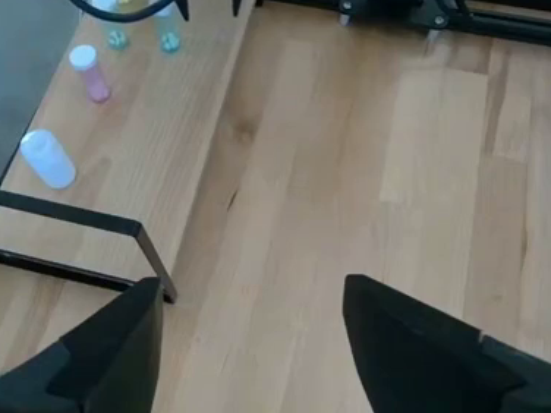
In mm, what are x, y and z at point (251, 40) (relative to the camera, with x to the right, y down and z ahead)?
(-32, -209, 598)

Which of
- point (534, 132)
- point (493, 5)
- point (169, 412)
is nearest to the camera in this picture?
point (169, 412)

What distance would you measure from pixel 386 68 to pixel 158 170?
30.3 cm

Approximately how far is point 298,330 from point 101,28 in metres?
0.41

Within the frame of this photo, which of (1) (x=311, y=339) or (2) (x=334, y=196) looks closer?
(1) (x=311, y=339)

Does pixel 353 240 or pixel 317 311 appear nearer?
pixel 317 311

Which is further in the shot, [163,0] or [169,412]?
[163,0]

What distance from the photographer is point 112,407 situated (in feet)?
0.21

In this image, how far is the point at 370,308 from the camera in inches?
3.82

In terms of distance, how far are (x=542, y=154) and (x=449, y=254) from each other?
0.16 m

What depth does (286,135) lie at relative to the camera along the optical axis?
539 mm

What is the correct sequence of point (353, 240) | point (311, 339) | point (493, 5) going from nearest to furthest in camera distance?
point (311, 339)
point (353, 240)
point (493, 5)

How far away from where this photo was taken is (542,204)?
20.24 inches

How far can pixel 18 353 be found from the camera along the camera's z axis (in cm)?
42.4

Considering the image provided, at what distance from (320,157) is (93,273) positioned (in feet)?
0.88

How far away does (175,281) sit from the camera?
462 millimetres

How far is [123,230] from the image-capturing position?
290 millimetres

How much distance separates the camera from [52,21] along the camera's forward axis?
1.74 m

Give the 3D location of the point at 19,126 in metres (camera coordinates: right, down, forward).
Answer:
(-0.884, -0.278, 1.534)

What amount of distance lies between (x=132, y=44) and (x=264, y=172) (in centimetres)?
21.4

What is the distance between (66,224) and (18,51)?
5.181ft

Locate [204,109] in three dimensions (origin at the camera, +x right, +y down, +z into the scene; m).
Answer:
(-0.076, -0.103, 0.496)

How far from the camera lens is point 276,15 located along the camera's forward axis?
61.6 centimetres
